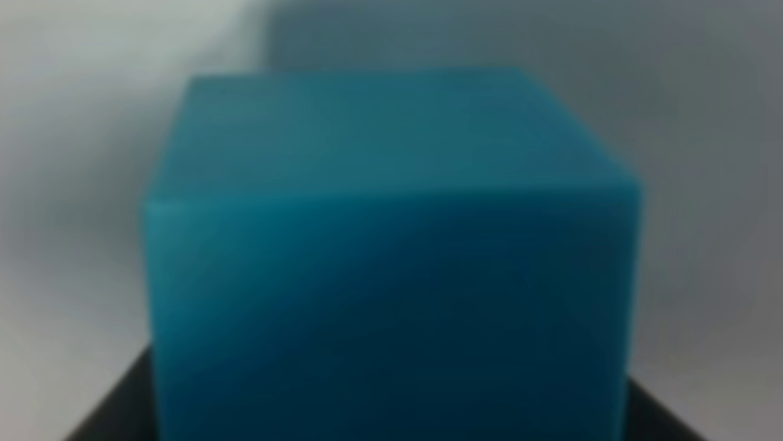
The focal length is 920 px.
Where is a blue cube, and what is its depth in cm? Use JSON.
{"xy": [391, 255], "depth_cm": 8.2}
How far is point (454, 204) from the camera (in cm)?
8.1
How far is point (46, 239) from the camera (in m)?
0.141
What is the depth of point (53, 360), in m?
0.107
